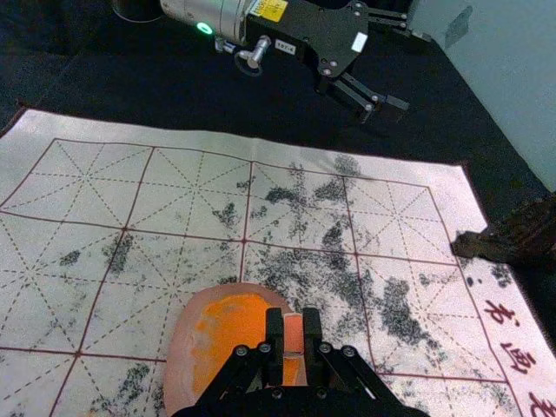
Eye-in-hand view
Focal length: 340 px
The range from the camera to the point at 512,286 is 12 in.
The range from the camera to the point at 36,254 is 10 in.
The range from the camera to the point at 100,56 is 18 in.
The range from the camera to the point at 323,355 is 6 in.
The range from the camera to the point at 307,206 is 13 in.
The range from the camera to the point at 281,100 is 17 in.
